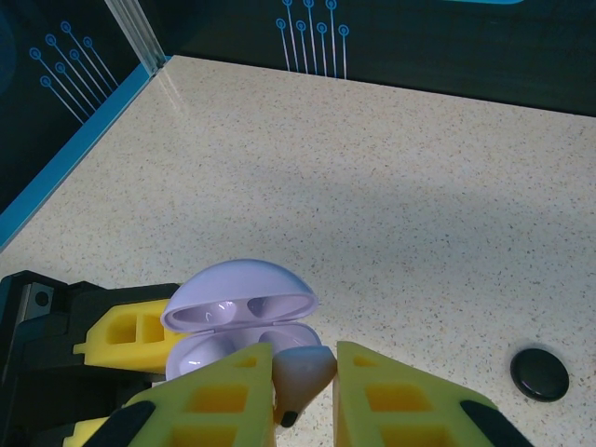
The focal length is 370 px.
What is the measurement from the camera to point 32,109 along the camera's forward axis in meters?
0.606

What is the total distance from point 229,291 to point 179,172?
51.4cm

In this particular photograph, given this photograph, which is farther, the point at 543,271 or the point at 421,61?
the point at 421,61

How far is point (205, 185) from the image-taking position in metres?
0.556

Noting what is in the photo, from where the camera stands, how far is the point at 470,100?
56.6 centimetres

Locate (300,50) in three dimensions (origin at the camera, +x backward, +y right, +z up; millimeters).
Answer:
(-631, 2, 307)

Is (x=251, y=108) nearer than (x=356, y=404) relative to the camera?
No

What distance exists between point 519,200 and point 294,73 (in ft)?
1.417

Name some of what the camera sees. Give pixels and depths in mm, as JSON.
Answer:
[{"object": "speckled table", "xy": [391, 186], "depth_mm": 504}, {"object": "open case", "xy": [244, 303], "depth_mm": 110}]

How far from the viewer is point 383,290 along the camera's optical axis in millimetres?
431

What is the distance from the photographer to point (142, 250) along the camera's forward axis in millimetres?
511

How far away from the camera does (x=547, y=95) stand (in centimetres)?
52.0

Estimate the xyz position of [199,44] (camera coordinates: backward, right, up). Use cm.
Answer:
(-71.6, -19.7, 36.2)

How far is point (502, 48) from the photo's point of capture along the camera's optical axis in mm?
494

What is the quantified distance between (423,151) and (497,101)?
15.4 centimetres

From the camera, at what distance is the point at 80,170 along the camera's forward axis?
0.616 m

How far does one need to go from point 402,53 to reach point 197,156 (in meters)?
0.360

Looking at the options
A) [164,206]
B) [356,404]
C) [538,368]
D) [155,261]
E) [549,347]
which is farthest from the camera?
[164,206]
